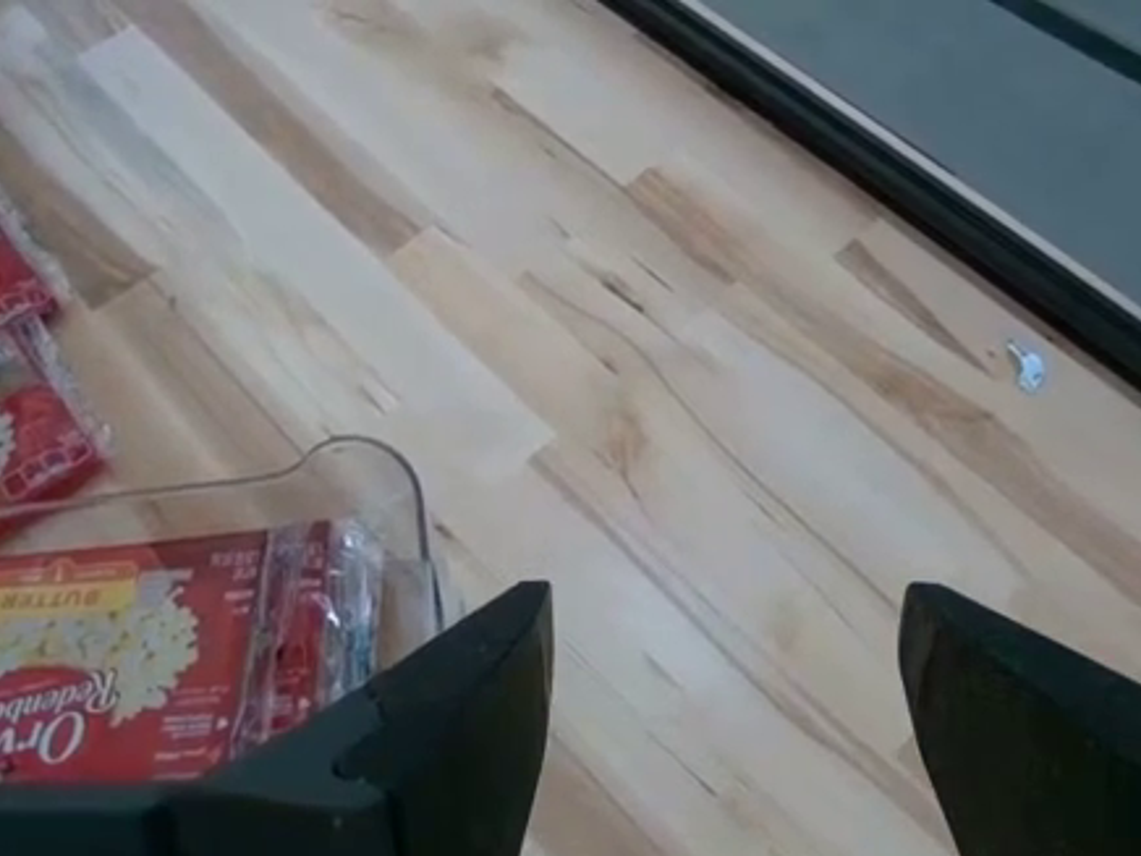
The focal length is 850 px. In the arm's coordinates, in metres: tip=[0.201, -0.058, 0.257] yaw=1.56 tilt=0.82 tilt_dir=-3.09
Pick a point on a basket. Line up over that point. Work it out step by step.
Basket: at (370, 485)
Where the gripper would land: (724, 810)
Gap right in the picture ≈ -0.168 m
Gap up in the picture ≈ 0.147 m
Picture right, in the arm's axes = (cos(yaw), sin(yaw)) = (cos(1.56), sin(1.56)) = (0.011, 1.000)
Picture up, in the arm's axes = (-sin(yaw), cos(yaw)) = (-1.000, 0.011)
Move = gap right × picture right + gap up × picture up = -0.168 × (0.011, 1.000) + 0.147 × (-1.000, 0.011) = (-0.149, -0.166) m
Goal = tip + move = (0.201, -0.058) + (-0.149, -0.166) = (0.052, -0.224) m
Length of the move = √((-0.149)² + (-0.166)²) = 0.223 m
Lined up before moving (within 0.02 m)? 0.223 ≥ 0.02, so no
